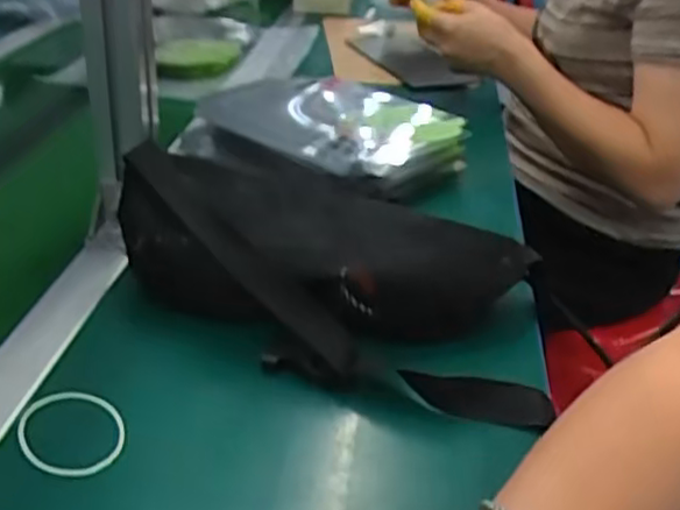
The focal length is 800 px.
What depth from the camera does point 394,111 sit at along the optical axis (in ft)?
2.518

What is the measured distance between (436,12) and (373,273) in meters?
0.446

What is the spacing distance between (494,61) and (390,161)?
28.3 cm

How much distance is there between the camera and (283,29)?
3.345 ft

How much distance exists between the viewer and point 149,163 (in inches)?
20.50

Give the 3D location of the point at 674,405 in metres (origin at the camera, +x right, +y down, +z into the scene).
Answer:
(0.156, 0.070, 0.371)

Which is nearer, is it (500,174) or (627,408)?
(627,408)

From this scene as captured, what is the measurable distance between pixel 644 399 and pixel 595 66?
1.969ft

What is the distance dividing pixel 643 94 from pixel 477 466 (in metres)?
0.555

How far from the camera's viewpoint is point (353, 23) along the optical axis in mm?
1062

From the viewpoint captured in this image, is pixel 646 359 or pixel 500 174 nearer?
pixel 646 359

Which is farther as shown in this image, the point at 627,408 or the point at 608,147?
the point at 608,147

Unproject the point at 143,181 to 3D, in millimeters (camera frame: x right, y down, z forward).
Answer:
(-127, -48, 514)

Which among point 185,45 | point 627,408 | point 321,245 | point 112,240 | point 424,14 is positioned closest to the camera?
point 627,408

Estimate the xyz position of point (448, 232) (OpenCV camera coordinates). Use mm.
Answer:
(74, -15, 540)

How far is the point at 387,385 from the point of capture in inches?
18.76

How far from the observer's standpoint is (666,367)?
0.389m

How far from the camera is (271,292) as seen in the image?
1.577 feet

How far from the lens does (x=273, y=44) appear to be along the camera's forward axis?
103.9 centimetres

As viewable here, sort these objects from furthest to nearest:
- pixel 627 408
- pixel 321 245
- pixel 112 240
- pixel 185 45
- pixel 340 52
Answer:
1. pixel 340 52
2. pixel 185 45
3. pixel 112 240
4. pixel 321 245
5. pixel 627 408

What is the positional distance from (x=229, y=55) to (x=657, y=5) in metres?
0.466

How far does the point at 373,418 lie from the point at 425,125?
36.7 centimetres

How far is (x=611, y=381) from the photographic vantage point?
0.400 meters
